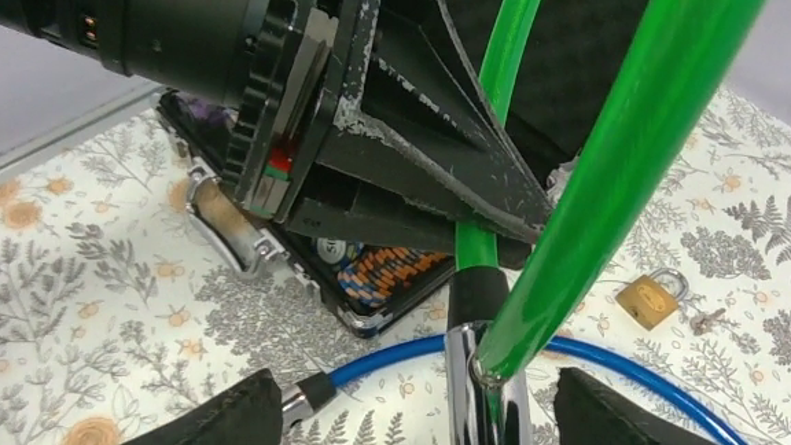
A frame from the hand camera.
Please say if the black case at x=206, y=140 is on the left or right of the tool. I'm going with left.
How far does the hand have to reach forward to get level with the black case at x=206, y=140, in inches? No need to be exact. I'd say 13 in.
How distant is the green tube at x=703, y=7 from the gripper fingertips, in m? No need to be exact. About 0.10 m straight-line.
